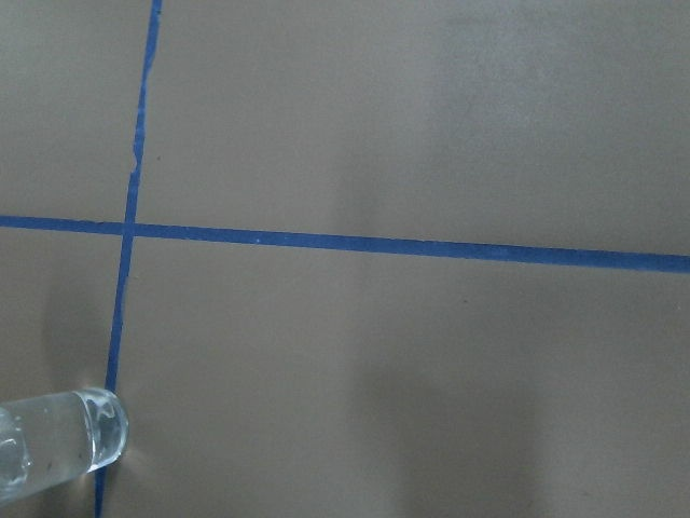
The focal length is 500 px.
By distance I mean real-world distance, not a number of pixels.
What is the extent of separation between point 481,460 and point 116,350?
0.28 m

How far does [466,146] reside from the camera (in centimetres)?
32.5

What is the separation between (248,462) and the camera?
352 millimetres

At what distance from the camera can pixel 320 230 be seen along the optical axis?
1.147ft

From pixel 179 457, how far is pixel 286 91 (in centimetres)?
28.0

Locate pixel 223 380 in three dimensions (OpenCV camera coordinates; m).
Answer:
(-0.089, 0.089, 0.362)

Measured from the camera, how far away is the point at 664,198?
11.47 inches

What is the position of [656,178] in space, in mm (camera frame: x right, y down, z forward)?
(183, -46, 293)

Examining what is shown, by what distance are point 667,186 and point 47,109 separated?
47.3cm

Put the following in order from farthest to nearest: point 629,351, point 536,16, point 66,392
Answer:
point 66,392 → point 536,16 → point 629,351

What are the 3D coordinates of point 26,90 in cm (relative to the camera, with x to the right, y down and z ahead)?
(-28.1, -14.7, 43.6)

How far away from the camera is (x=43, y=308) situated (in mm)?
414

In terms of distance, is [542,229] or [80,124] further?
[80,124]

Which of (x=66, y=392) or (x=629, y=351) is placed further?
(x=66, y=392)

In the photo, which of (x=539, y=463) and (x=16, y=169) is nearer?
(x=539, y=463)

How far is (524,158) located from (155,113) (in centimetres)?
28.0

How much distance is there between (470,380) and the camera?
12.39 inches

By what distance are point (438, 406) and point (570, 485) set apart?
8.8cm

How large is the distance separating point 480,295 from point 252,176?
0.598 feet

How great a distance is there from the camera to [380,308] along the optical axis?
0.33m

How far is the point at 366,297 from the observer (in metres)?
0.34

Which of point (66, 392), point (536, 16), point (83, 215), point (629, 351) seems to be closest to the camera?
point (629, 351)

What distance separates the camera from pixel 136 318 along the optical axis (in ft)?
1.27
